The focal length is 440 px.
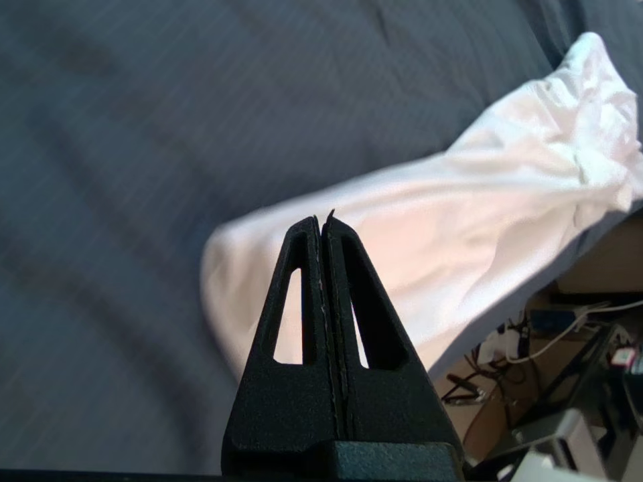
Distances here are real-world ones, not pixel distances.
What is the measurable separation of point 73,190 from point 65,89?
46 mm

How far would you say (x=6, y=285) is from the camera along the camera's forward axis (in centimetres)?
15.6

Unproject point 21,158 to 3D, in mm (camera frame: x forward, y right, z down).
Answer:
(166, -122, -34)

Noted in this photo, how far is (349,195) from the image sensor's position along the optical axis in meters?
0.25

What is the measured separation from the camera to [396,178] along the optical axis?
0.926 feet

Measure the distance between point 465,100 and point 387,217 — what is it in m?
0.20

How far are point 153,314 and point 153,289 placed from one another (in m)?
0.01

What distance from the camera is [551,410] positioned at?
54.3cm

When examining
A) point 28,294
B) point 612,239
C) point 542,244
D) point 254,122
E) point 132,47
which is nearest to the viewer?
point 28,294

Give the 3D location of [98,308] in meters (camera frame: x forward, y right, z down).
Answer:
(0.176, -0.095, 0.029)

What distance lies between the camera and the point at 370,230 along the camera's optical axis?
254mm

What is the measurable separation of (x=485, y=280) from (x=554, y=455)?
0.29m

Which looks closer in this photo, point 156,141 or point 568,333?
point 156,141

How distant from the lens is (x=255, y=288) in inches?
8.19

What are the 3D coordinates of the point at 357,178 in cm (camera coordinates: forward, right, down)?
(29.5, 2.3, -4.2)

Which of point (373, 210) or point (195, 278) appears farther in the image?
point (373, 210)

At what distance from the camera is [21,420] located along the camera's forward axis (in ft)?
0.51

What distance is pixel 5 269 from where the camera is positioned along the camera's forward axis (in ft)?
0.51

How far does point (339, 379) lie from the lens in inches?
3.15

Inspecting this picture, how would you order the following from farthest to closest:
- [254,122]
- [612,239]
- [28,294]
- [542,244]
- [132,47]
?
[612,239]
[542,244]
[254,122]
[132,47]
[28,294]

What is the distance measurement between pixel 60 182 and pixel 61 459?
114 millimetres

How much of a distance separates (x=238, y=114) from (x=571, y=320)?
4.714ft

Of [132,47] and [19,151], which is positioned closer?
[19,151]
